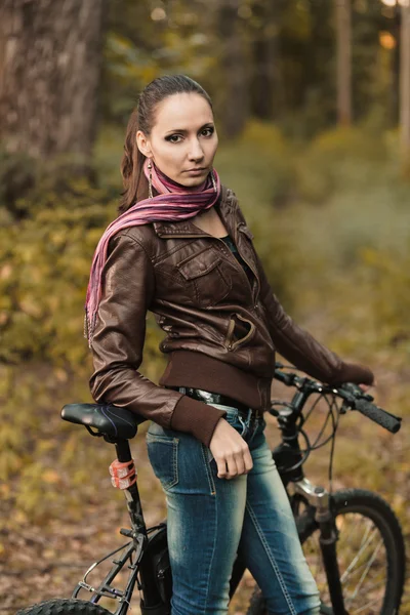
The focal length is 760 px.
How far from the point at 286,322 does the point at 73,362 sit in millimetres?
3166

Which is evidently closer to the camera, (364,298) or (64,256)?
(64,256)

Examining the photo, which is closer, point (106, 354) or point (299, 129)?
point (106, 354)

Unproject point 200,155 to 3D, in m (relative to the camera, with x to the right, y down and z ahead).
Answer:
(-0.01, -0.46, 2.29)

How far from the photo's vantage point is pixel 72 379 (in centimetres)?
589

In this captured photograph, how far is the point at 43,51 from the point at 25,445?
3.14m

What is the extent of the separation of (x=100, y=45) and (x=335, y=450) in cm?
382

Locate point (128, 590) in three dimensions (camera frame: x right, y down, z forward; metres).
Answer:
(-0.23, 0.86, 2.31)

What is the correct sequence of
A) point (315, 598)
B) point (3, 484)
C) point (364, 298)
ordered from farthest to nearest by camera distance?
1. point (364, 298)
2. point (3, 484)
3. point (315, 598)

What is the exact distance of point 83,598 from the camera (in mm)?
4090

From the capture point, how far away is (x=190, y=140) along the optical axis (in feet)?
7.55

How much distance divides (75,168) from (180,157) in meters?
4.23

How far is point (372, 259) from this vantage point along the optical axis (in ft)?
29.6

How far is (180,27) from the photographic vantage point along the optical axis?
19766 millimetres

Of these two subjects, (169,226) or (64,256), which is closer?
(169,226)

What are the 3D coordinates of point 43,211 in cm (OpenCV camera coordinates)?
(-127, -75, 596)

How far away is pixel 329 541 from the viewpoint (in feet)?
9.74

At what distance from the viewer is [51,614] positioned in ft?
7.20

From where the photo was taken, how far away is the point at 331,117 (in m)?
35.7

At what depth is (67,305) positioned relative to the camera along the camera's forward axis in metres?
5.69

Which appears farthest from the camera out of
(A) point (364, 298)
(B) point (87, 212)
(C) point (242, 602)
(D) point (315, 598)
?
(A) point (364, 298)

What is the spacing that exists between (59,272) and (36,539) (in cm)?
210

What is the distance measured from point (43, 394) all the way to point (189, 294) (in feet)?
11.9
